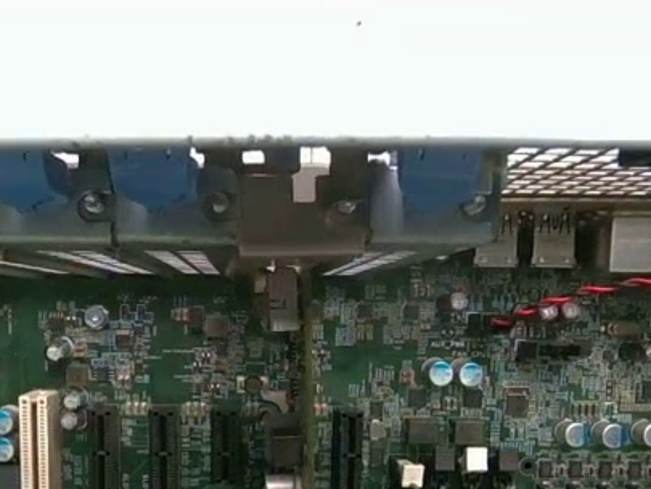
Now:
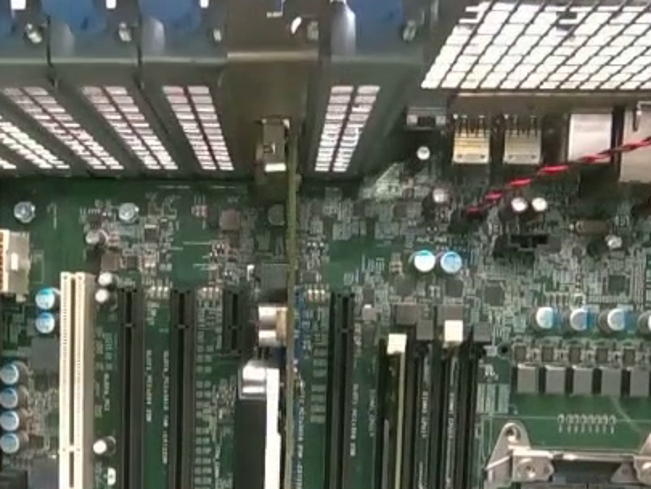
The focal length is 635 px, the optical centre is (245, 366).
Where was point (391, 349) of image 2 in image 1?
[406, 481]
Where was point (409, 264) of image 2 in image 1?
[422, 374]
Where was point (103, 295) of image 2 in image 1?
[70, 419]
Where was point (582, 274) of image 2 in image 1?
[613, 380]
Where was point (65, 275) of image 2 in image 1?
[23, 399]
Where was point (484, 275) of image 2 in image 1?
[506, 384]
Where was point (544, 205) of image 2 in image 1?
[575, 311]
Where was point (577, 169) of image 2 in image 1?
[616, 274]
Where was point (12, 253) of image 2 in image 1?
out of view
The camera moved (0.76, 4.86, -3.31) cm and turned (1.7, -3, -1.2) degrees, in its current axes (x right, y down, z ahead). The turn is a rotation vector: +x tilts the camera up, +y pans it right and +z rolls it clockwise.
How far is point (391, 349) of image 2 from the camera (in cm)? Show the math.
In image 1: (406, 481)
Lens distortion: small
With the camera's turn undone = (406, 481) rotated by (-1.7, 3, 1.2) degrees = (440, 506)
Disparity in y = 506 - 349 = 157 px
Pixels from centre = 506 - 366 = 140 px
Depth = (focal length × move down - pixels from centre × move ahead) / disparity = (635 × 4.86 - 140 × (-3.31)) / 157 = (3086.1 - (-463.4)) / 157 = 3549.5 / 157 = 22.6 cm
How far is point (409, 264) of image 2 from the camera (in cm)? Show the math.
In image 1: (422, 374)
Lens distortion: small
With the camera's turn undone = (422, 374) rotated by (-1.7, 3, 1.2) degrees = (458, 397)
Disparity in y = 397 - 264 = 133 px
Pixels from centre = 397 - 366 = 31 px
Depth = (focal length × move down - pixels from centre × move ahead) / disparity = (635 × 4.86 - 31 × (-3.31)) / 133 = (3086.1 - (-102.61)) / 133 = 3188.71 / 133 = 24.0 cm
